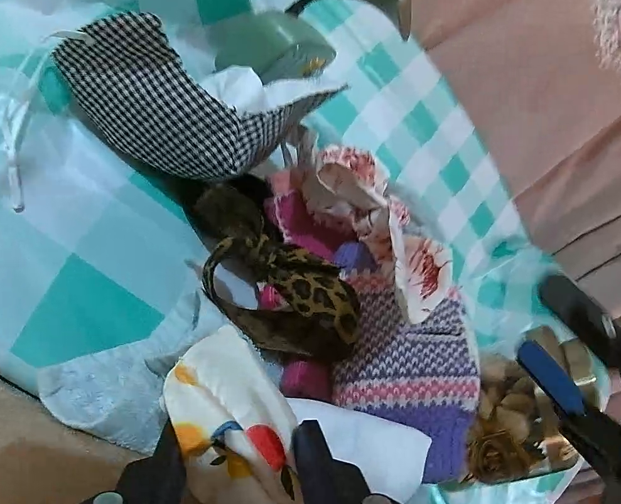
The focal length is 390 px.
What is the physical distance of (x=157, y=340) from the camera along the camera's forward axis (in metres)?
0.16

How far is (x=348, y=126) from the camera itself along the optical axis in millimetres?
525

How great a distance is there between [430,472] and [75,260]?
18.9 centimetres

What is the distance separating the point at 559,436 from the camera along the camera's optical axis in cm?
23.8

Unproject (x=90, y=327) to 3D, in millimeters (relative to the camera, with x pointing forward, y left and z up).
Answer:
(136, 88, -28)

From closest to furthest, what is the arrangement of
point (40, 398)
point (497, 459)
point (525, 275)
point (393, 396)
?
point (40, 398) < point (393, 396) < point (497, 459) < point (525, 275)

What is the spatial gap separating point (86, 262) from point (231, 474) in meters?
0.11

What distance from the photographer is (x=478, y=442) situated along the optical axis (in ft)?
0.91

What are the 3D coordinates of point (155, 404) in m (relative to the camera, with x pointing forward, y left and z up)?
(0.131, 0.059, -0.058)

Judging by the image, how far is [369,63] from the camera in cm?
52.3

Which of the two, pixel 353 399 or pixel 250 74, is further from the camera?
pixel 250 74

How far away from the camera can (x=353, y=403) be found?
16.4 cm

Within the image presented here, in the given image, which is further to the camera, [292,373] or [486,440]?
[486,440]

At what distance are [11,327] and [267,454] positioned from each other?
10.4 cm

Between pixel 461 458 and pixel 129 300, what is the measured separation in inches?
7.01

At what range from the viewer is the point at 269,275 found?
0.17 meters

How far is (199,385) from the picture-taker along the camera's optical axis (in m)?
0.12

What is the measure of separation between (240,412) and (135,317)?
7.2cm

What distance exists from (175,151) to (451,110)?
55.5 centimetres

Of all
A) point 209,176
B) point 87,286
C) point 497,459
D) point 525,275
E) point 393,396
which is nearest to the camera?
point 87,286

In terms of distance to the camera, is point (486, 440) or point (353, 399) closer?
point (353, 399)

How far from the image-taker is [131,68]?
15.8 cm

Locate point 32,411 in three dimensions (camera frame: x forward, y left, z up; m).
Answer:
(0.100, 0.096, -0.053)
